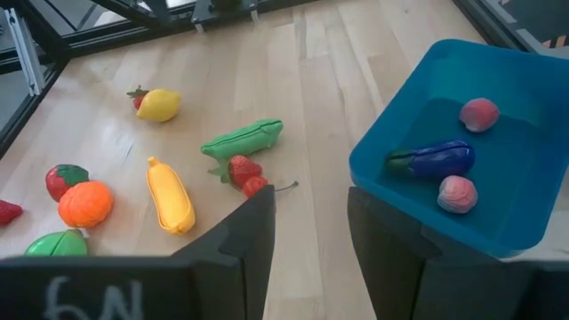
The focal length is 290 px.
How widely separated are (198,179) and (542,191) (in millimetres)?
312

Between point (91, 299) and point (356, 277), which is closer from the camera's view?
point (91, 299)

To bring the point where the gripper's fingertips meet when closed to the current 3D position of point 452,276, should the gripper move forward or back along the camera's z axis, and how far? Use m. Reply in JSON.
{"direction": "back", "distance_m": 0.057}

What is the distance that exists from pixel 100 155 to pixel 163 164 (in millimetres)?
153

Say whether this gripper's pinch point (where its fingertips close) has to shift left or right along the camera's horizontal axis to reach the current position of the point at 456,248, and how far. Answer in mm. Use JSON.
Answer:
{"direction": "right", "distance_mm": 27}

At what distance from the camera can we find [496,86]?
11.22 inches

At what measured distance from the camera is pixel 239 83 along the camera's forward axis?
42.7cm

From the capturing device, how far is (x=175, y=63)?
50.0 cm

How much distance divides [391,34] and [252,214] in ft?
1.392

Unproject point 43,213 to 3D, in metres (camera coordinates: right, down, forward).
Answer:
(-0.299, 0.067, 0.355)

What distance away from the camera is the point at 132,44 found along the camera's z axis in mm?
580

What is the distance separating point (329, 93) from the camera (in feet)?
1.222

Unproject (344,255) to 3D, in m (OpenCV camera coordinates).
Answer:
(0.053, 0.084, 0.253)

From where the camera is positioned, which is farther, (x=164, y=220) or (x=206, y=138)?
(x=206, y=138)

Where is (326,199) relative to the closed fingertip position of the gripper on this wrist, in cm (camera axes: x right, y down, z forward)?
(3.2, 2.1, 17.9)

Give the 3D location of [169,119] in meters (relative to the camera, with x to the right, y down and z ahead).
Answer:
(-0.162, -0.056, 0.406)

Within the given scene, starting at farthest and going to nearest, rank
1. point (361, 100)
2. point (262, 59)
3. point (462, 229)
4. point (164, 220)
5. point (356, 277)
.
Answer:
point (262, 59), point (361, 100), point (164, 220), point (356, 277), point (462, 229)

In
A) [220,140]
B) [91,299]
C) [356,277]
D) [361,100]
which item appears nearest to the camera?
[91,299]

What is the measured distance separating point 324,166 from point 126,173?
0.820ft

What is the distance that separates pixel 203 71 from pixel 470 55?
36.7 cm

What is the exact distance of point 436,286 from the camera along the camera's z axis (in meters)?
0.057

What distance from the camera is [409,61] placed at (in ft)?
1.230

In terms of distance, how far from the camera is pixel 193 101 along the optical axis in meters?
0.425

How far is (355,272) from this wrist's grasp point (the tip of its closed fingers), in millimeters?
162

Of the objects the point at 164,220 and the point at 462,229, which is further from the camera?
the point at 164,220

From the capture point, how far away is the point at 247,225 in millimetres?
73

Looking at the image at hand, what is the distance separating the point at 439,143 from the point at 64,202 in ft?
1.265
